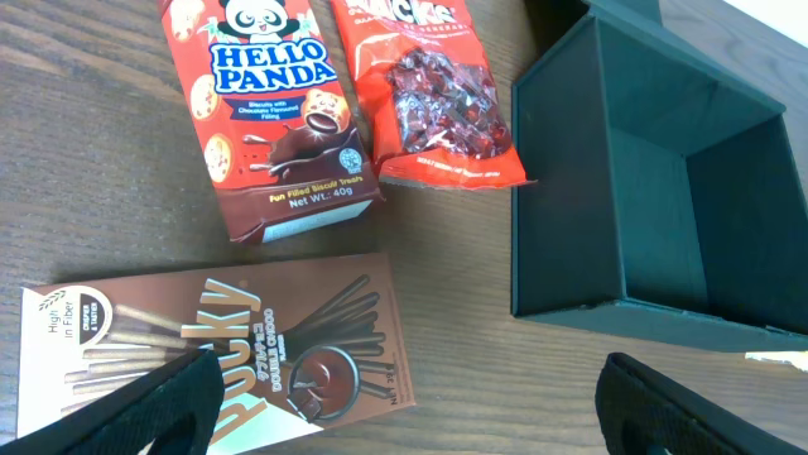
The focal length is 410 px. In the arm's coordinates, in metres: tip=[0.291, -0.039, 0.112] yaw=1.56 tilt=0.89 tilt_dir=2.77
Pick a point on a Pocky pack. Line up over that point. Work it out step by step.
Pocky pack: at (296, 320)
Spot straight below the gripper: (313, 375)
Gap right in the image ≈ -0.010 m
Gap up in the image ≈ 0.024 m
Image right, in the arm's axes = (cos(yaw), sin(yaw)) = (cos(1.56), sin(1.56)) = (0.011, 1.000)
Image up, in the arm's axes = (-sin(yaw), cos(yaw)) = (-1.000, 0.011)
Move = gap right · image right + gap up · image up = -0.010 · (0.011, 1.000) + 0.024 · (-1.000, 0.011) = (-0.024, -0.010) m
Goal = tip + move = (0.291, -0.039) + (-0.024, -0.010) = (0.267, -0.049) m
Distance to move = √((-0.024)² + (-0.010)²) = 0.026 m
Lined up before the move (within 0.02 m)? 0.026 ≥ 0.02, so no
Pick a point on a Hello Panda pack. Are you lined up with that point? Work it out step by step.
Hello Panda pack: at (287, 162)
Spot straight below the gripper: (313, 375)
Gap right in the image ≈ -0.024 m
Gap up in the image ≈ 0.092 m
Image right, in the arm's axes = (cos(yaw), sin(yaw)) = (cos(1.56), sin(1.56)) = (0.011, 1.000)
Image up, in the arm's axes = (-sin(yaw), cos(yaw)) = (-1.000, 0.011)
Move = gap right · image right + gap up · image up = -0.024 · (0.011, 1.000) + 0.092 · (-1.000, 0.011) = (-0.092, -0.023) m
Goal = tip + move = (0.291, -0.039) + (-0.092, -0.023) = (0.199, -0.062) m
Distance to move = √((-0.092)² + (-0.023)²) = 0.095 m
Lined up (within 0.02 m)? 0.095 ≥ 0.02, so no
